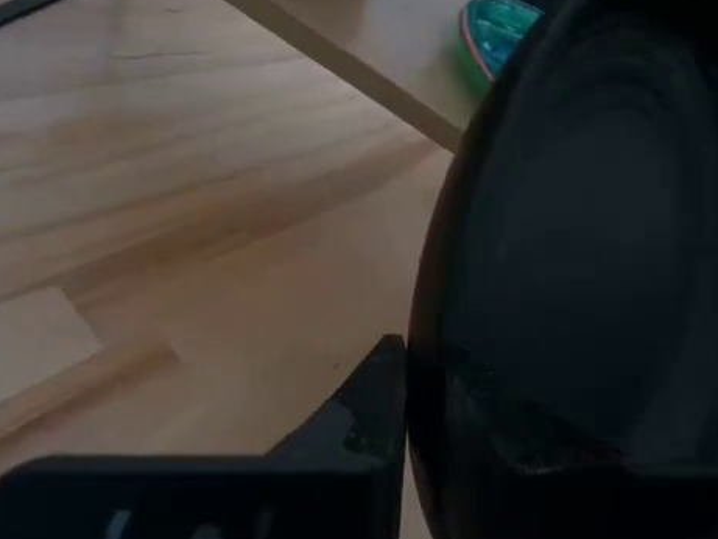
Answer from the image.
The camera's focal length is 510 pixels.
Where along the depth axis is the spot at pixel (401, 170), counting from the camera?
439 mm, roughly.
100 mm: is the spot at pixel (197, 450) farther than that from the camera?
Yes.
Find the distance between the spot at pixel (234, 290) and the camera.
Somewhere near 295 mm.
Out of the spot at pixel (81, 436) and the spot at pixel (86, 298), which is closer in?
I'd say the spot at pixel (81, 436).
Which lies at the greater depth: the spot at pixel (665, 116) or the spot at pixel (42, 120)?
The spot at pixel (42, 120) is the farther one.
